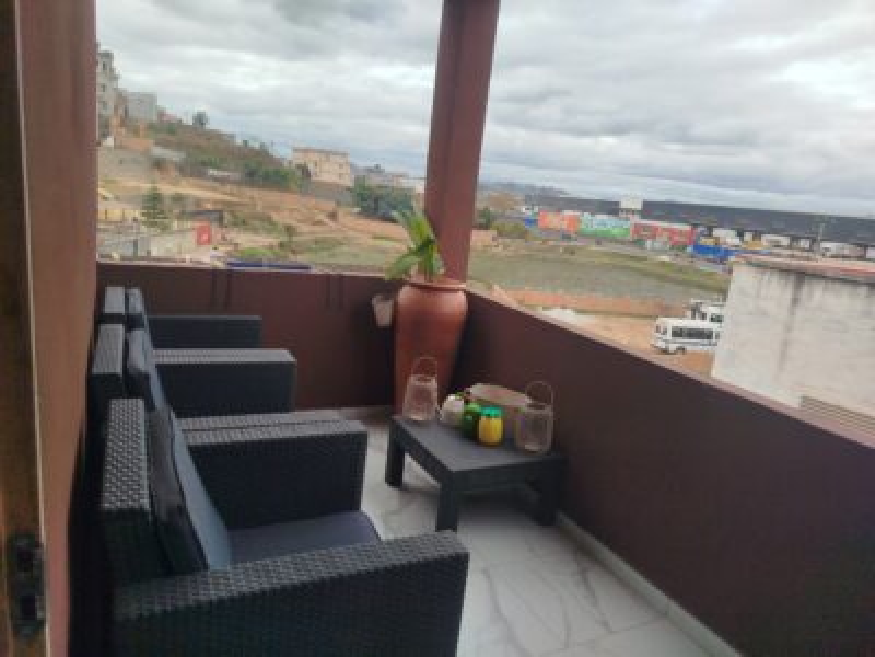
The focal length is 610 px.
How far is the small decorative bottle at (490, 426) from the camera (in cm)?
265.5
